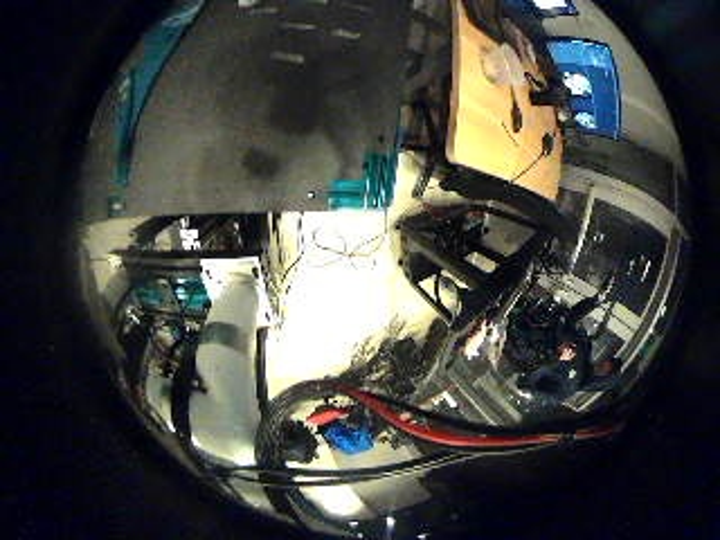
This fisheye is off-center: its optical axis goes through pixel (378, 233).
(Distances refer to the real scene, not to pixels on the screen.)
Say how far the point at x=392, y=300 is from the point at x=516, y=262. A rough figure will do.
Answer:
About 118 centimetres apart.
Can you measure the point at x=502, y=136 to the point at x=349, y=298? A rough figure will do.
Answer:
Just about 140 centimetres.
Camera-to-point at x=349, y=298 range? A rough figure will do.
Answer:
Depth: 131 centimetres.
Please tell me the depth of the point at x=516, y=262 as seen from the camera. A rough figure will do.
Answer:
61 centimetres from the camera.
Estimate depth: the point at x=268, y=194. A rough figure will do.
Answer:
Its depth is about 19 centimetres.
